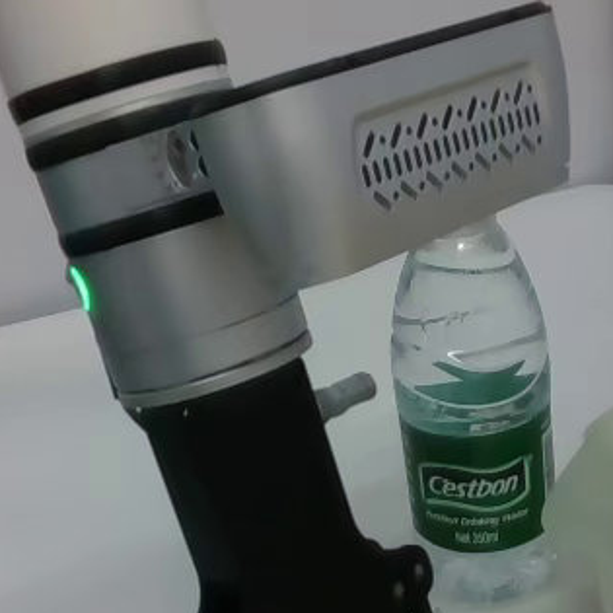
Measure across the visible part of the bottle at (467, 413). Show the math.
Real size ≈ 5.6 cm
Endpoints: (402, 421), (549, 404)
Size in the image = sqrt((549 - 402)^2 + (421 - 404)^2) = 148 px
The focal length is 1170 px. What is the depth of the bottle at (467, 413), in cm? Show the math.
Depth = focal length * real size / size in the image = 1170 * 5.6 / 148 = 44.3 cm
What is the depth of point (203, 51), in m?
0.282
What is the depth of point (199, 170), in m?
0.281
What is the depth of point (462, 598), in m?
0.474
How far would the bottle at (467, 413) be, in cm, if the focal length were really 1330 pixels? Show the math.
Depth = focal length * real size / size in the image = 1330 * 5.6 / 148 = 50.3 cm
